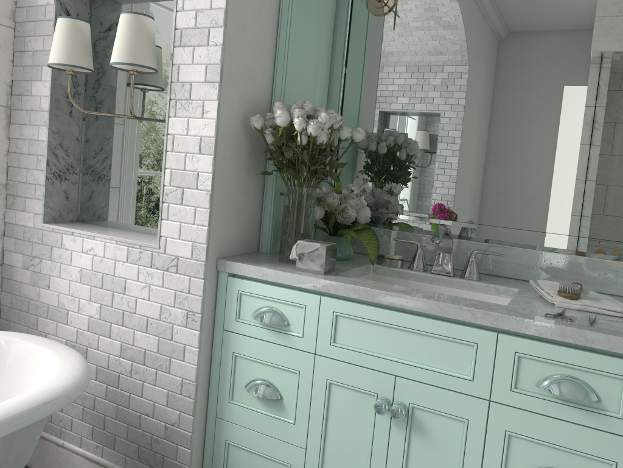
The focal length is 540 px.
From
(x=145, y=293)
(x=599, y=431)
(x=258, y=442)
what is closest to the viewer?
(x=599, y=431)

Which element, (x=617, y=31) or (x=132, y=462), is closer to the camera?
(x=617, y=31)

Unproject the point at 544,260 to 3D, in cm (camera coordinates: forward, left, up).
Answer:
(221, -96, -20)

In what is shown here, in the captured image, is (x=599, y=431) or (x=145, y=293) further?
(x=145, y=293)

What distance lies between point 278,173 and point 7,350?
127 centimetres

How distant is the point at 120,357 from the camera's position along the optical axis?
7.38 ft

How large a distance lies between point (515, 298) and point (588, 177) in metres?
0.65

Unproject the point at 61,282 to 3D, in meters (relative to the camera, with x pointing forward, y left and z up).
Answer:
(2.40, 1.12, -0.32)

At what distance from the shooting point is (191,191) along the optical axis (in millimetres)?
2053

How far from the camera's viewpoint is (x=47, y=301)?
245cm

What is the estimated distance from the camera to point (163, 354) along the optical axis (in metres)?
2.14

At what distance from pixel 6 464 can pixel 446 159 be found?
6.46 feet

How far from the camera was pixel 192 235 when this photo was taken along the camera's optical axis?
206 centimetres

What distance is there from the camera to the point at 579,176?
2.16m

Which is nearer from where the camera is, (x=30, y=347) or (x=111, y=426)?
(x=30, y=347)

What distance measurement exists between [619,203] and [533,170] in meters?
0.34

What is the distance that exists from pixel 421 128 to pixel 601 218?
2.70ft

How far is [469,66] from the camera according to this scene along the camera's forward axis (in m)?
2.34

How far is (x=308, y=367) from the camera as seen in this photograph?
193 cm

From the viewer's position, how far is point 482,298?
2.11 meters

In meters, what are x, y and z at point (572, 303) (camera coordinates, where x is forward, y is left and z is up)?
(1.78, -0.86, -0.30)

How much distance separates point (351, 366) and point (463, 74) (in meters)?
1.35

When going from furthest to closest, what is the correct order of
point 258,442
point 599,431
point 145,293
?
1. point 145,293
2. point 258,442
3. point 599,431
